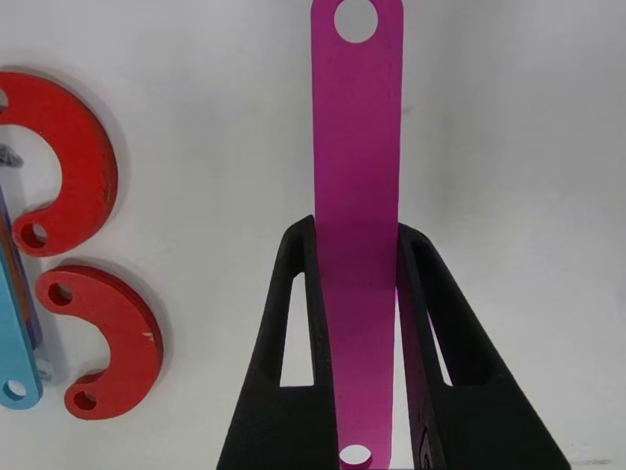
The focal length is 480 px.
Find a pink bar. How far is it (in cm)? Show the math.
Position in the image: (357, 69)
Endpoints: (316, 229), (397, 229)
Size in pixels = 397 − 316 = 81 px
Real size ≈ 1.9 cm
Depth = focal length × real size / size in pixels = 480 × 1.9 / 81 = 11.3 cm
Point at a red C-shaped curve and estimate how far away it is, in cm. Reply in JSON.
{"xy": [82, 293], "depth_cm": 19.0}
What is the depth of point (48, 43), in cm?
16.9
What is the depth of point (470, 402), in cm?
7.7
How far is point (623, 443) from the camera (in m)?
0.22
